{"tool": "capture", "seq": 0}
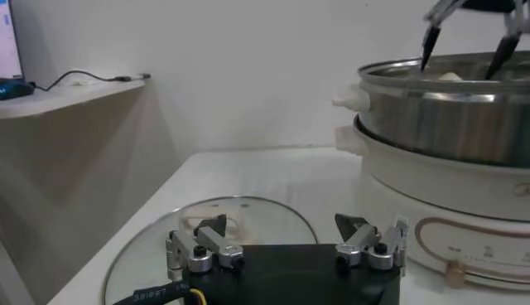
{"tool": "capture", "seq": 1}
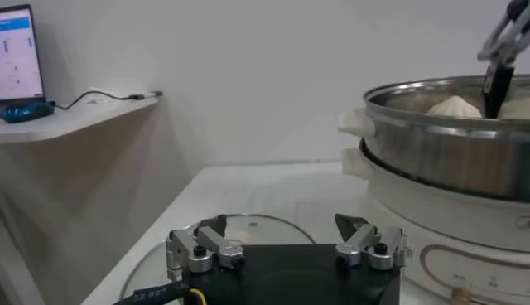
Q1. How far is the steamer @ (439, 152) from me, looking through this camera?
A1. 257 mm

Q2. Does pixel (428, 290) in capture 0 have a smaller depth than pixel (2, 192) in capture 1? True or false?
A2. True

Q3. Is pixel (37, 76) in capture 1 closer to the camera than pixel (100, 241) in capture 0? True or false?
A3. True

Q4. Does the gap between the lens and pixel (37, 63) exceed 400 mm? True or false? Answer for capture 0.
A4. True

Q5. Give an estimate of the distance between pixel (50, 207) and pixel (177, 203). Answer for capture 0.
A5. 698 mm

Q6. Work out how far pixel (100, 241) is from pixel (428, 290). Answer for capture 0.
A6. 1010 mm

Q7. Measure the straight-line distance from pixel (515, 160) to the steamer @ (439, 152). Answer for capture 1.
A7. 54 mm

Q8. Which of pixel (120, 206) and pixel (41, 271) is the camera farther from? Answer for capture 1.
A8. Pixel (41, 271)

